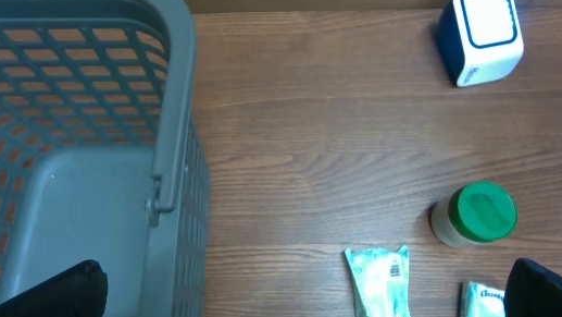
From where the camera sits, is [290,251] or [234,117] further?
[234,117]

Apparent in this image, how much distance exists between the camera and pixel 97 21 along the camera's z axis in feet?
0.901

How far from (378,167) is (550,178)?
24.0 cm

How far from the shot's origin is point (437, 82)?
0.529m

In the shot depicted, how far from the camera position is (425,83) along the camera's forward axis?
1.736 feet

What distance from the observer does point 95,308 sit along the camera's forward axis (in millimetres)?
90

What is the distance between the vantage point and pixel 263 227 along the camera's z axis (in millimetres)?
465

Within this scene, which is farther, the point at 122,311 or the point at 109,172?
the point at 109,172

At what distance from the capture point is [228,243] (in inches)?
18.08

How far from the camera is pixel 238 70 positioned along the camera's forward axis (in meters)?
0.547

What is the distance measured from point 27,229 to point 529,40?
784 millimetres

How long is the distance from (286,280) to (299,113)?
232mm

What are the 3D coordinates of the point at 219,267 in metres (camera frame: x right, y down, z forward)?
(-0.078, 0.137, 0.450)

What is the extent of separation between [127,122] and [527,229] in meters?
0.534

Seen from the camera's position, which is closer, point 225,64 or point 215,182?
point 215,182

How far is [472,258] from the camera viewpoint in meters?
0.442

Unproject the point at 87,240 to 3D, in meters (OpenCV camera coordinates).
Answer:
(-0.247, 0.104, 0.460)

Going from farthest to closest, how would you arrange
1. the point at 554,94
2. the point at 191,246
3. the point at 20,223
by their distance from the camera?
the point at 554,94 → the point at 20,223 → the point at 191,246

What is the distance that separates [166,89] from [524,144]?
50.0cm

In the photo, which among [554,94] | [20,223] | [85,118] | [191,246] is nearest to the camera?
[191,246]

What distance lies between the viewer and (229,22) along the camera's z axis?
0.580 m

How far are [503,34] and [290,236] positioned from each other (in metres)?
0.405

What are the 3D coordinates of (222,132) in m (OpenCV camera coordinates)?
(-0.084, -0.038, 0.513)
